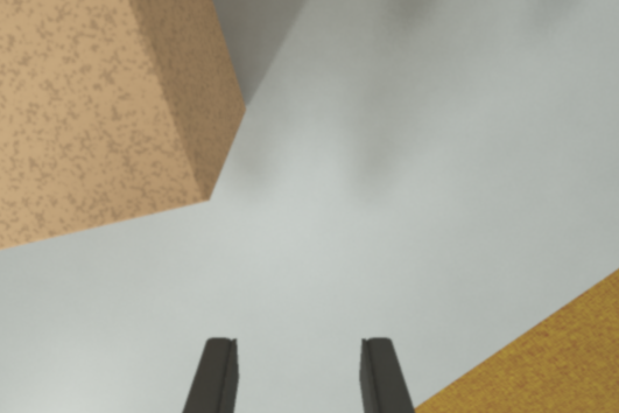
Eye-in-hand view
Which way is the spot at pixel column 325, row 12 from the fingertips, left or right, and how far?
0.8 cm to the right
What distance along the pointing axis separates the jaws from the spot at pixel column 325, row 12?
~5.1 cm
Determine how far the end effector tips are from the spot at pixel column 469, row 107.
~8.6 cm
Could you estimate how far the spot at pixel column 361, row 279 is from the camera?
~17.0 cm
